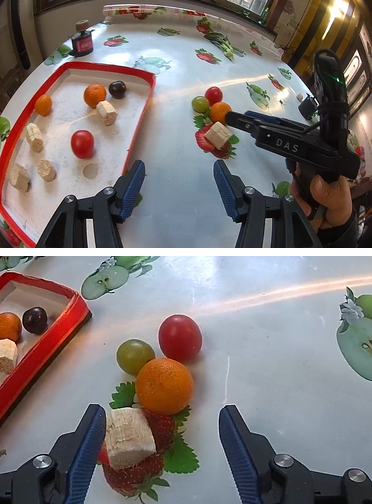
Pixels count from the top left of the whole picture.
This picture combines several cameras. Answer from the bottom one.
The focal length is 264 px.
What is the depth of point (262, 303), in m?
0.20
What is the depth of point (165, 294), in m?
0.24
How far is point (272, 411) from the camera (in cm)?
14.8
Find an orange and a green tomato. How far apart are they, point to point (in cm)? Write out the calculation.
Orange: pixel (164, 386), depth ≈ 14.8 cm
Green tomato: pixel (135, 355), depth ≈ 17.8 cm
Offset in the image plane ≈ 2.5 cm
Depth offset = 17.8 - 14.8 = 3.0 cm
Distance = sqrt(offset in the image plane^2 + depth offset^2) = sqrt(2.5^2 + 3.0^2) = 3.9 cm
